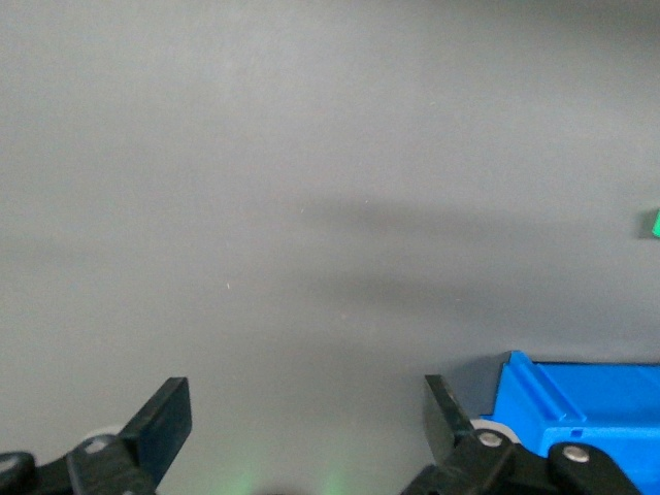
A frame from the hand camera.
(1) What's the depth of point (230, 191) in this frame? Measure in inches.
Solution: 19.1 in.
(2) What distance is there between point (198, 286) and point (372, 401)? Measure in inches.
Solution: 12.0 in.
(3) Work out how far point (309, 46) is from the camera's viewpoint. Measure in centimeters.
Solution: 43.4 cm.
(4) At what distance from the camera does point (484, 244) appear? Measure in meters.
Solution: 0.514 m.
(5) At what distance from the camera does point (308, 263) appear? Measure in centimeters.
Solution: 51.9 cm.
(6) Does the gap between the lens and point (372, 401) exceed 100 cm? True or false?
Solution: False.
